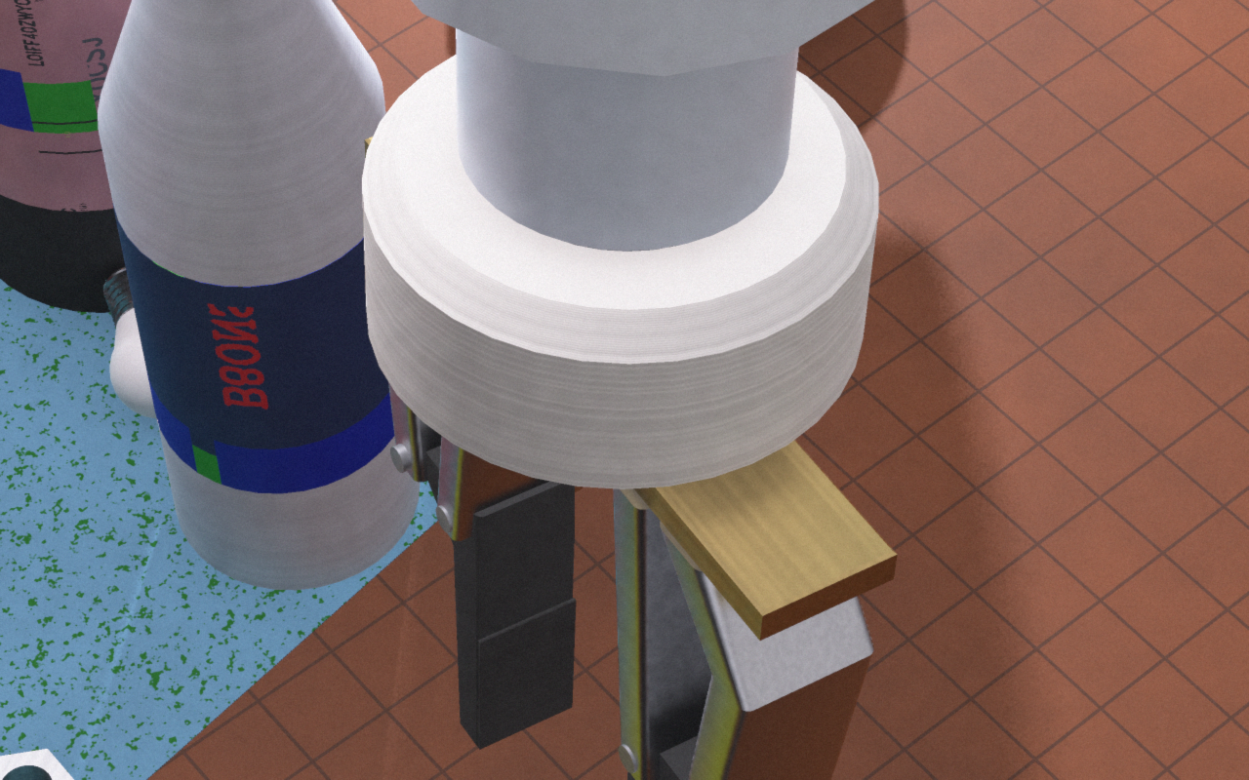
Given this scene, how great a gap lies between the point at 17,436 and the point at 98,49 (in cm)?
10.8

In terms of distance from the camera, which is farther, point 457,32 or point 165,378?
point 165,378

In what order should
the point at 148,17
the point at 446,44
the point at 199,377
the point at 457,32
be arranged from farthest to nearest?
the point at 446,44 → the point at 199,377 → the point at 148,17 → the point at 457,32

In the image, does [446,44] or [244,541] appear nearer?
[244,541]

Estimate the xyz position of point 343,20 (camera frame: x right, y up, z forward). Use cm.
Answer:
(-5.8, 7.6, 64.4)

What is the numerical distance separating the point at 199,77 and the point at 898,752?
0.230 metres

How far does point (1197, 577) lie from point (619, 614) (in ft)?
1.095

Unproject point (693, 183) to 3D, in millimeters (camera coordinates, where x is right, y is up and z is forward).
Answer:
(9, 26, 393)

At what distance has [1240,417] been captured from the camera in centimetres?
77.6

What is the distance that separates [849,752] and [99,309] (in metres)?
0.226

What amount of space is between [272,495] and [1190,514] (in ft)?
0.731

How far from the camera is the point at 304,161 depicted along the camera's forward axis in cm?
63.3

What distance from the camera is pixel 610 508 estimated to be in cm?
76.0

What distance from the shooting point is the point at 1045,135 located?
2.732ft

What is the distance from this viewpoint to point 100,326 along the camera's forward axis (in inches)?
31.25

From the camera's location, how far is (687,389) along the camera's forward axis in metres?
0.400

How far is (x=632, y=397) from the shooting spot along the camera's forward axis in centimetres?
39.9

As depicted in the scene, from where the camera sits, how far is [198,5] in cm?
60.7

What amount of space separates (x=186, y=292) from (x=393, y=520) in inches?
4.21

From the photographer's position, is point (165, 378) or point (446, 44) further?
point (446, 44)

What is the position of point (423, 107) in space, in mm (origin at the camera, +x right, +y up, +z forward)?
(-27, 38, 421)

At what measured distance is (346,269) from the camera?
0.662 meters

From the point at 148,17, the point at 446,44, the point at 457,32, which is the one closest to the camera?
the point at 457,32
